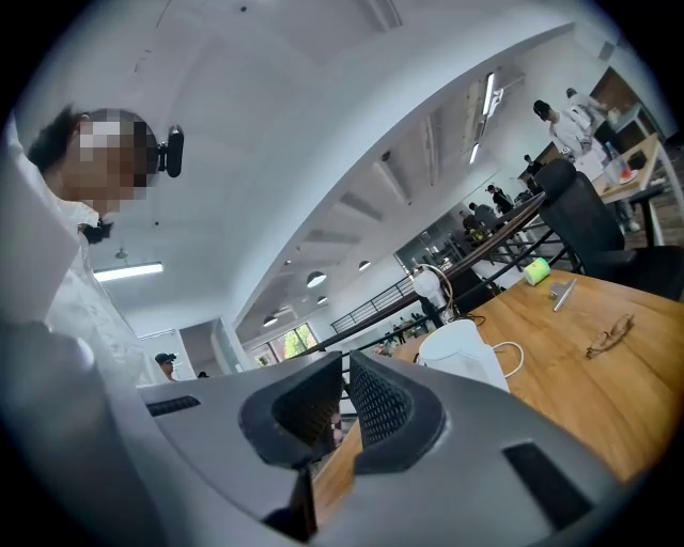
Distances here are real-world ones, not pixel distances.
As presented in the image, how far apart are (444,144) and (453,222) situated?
106.28 inches

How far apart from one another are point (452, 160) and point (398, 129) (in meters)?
5.270

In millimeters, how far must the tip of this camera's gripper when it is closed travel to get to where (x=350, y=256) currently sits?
6557

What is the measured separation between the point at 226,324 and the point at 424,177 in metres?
7.088

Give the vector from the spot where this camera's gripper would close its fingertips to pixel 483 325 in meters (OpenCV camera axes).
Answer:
(0.636, 0.188, 0.456)

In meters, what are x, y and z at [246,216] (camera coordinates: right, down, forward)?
(-1.542, -0.882, 2.278)

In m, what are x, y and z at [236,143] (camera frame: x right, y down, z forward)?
(-1.460, -1.763, 1.625)

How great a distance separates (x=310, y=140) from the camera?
1.489 m

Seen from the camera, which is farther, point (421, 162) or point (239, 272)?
point (421, 162)

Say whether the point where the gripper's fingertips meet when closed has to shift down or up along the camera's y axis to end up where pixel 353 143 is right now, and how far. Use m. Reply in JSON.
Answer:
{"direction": "up", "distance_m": 1.221}

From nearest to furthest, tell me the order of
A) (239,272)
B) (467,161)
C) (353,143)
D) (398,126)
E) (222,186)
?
(398,126) → (353,143) → (222,186) → (239,272) → (467,161)

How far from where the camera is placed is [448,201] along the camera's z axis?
4977mm

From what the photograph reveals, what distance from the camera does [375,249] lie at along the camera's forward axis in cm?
639.7

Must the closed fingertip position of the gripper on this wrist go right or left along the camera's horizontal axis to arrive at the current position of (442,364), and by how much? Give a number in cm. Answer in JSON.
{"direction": "right", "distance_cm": 19.7}

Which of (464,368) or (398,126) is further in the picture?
(398,126)

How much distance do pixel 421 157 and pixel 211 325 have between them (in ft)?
22.086

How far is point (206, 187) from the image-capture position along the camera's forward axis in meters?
1.867

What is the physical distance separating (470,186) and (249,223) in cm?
684.6

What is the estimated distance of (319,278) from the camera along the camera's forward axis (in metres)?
3.971

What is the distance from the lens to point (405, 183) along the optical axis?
15.296ft

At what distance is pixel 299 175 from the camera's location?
1.612m

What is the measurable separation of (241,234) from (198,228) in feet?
3.164

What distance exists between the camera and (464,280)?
12.850 feet

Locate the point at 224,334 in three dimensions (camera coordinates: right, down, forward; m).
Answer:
(-2.417, 1.307, 2.746)

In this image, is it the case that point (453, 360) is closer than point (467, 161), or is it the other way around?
point (453, 360)

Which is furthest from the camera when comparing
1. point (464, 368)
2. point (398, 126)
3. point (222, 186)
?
point (222, 186)

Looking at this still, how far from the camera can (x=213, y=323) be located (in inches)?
106.77
